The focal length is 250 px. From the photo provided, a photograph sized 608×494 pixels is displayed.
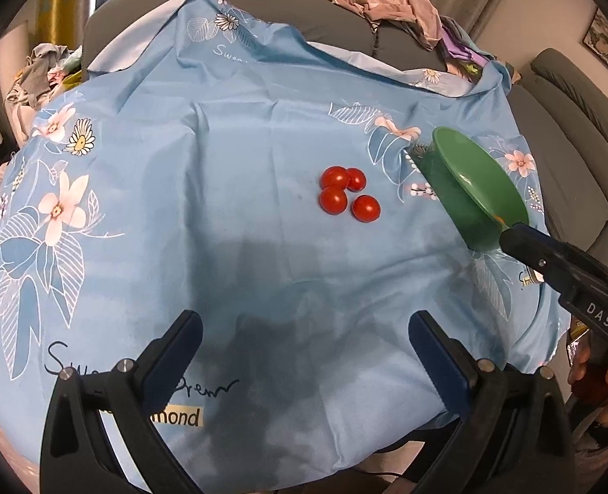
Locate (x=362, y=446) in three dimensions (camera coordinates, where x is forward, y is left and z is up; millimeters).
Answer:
(143, -45, -157)

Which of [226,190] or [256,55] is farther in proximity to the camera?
[256,55]

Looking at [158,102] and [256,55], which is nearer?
[158,102]

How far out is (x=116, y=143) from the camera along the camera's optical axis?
0.213m

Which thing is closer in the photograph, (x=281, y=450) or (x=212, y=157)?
(x=281, y=450)

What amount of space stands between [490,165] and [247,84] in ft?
1.411

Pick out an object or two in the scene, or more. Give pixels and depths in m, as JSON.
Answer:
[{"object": "glossy blue floral tablecloth", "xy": [187, 180], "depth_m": 0.194}]

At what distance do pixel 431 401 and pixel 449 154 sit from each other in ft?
1.217

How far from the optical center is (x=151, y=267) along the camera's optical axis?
0.172m

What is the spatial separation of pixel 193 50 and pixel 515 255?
596 millimetres

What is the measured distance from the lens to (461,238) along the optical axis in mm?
246

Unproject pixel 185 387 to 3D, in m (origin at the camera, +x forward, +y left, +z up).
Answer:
(0.131, 0.079, -0.093)

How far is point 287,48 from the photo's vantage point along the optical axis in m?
0.430

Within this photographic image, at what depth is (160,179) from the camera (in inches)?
8.03

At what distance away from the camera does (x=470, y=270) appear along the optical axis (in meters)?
0.231

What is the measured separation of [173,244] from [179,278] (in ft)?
0.097

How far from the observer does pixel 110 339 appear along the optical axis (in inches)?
5.20

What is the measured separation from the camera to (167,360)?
72 mm
